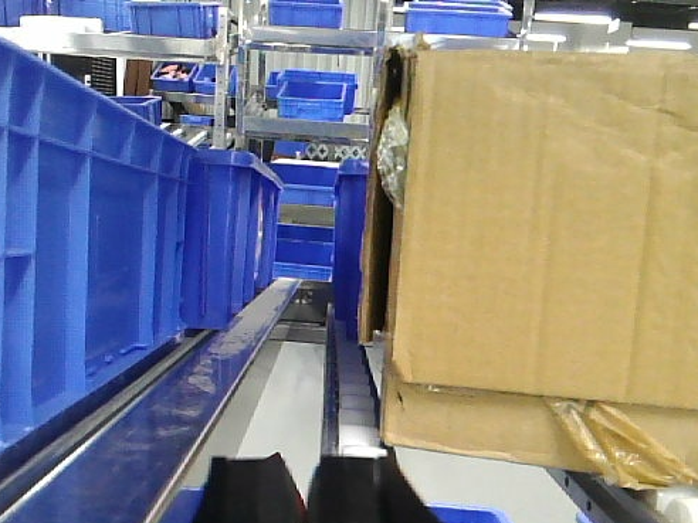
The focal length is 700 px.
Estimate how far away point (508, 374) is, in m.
0.327
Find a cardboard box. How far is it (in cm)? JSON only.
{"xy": [572, 241], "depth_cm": 31.5}
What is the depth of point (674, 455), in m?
0.320
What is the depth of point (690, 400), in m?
0.313
